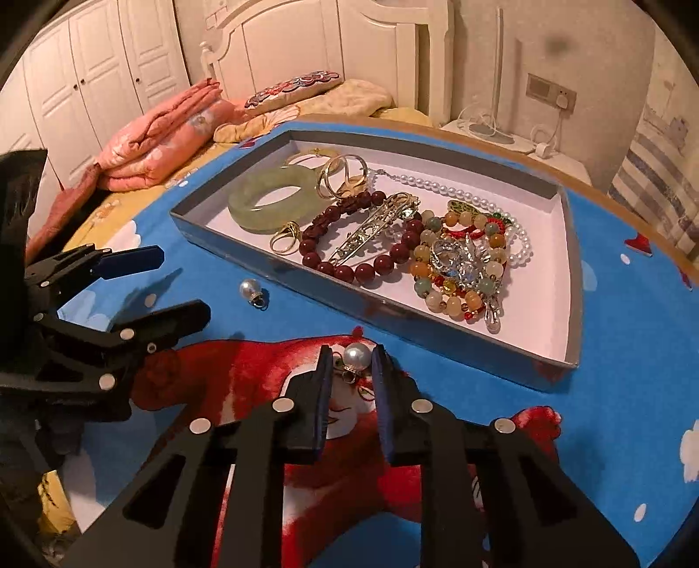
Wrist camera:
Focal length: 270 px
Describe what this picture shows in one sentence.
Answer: A black gripper holds a small pearl piece of jewelry over a blue patterned cloth, beside an open box of bracelets and other jewelry, with a bed and white cupboards behind.
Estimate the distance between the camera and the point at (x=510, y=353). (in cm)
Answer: 9.7 centimeters
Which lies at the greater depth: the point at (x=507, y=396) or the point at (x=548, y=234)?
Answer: the point at (x=548, y=234)
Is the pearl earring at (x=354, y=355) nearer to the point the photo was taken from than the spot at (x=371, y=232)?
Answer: yes
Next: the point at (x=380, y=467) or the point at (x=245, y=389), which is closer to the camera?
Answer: the point at (x=380, y=467)
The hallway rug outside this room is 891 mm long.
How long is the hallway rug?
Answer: 891 mm long
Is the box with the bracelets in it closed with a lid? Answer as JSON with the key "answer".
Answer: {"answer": "no"}
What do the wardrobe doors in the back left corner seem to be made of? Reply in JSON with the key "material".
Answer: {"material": "painted wood"}
